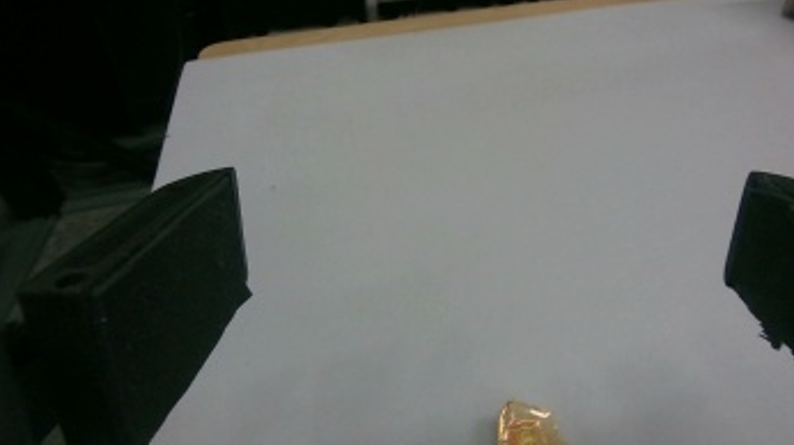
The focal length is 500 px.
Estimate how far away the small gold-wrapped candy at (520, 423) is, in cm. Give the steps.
Physical span ≈ 1.8 cm
Endpoints: (499, 423), (554, 423)
Apparent span = 554 - 499 = 55 px
Depth = focal length × physical span / apparent span = 500 × 1.8 / 55 = 16.4 cm
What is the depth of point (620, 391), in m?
0.176
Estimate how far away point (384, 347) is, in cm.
19.5
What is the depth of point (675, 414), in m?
0.169
